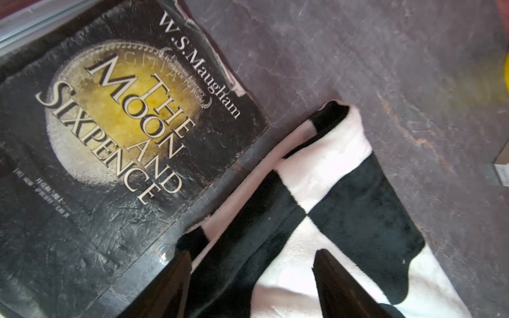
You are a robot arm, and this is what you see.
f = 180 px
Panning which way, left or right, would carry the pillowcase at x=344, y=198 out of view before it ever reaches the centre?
left
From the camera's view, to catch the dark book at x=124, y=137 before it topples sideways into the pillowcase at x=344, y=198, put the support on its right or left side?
right
